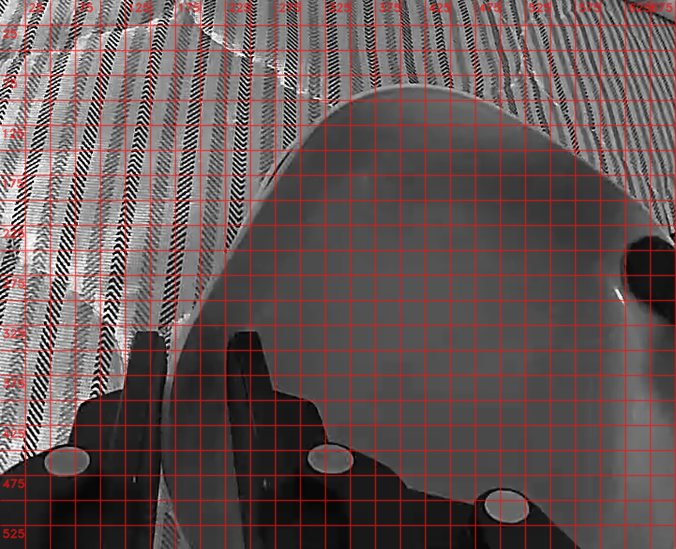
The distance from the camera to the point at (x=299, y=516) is 7.7 cm.
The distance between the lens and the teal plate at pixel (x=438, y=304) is 16.2 cm.
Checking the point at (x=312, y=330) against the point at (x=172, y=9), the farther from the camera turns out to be the point at (x=172, y=9).
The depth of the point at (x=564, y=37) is 25.8 cm.
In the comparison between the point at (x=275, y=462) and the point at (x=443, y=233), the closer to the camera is the point at (x=275, y=462).
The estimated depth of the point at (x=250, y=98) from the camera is 18.6 cm.
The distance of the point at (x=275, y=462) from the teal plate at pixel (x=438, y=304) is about 9.0 cm.
